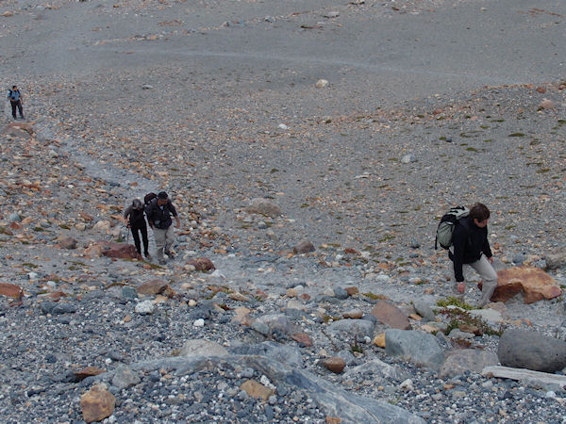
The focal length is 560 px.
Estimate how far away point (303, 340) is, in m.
6.543
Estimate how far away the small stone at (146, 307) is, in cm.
699.6
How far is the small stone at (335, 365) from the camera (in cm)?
586.7
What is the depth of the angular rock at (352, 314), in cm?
750.8
